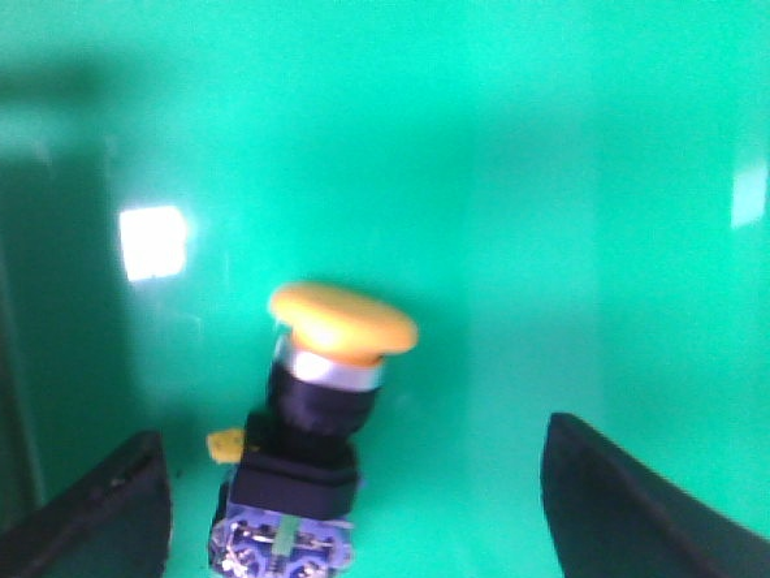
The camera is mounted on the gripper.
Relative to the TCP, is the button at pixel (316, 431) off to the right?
nope

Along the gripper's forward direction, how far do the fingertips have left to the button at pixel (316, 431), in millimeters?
about 35 millimeters

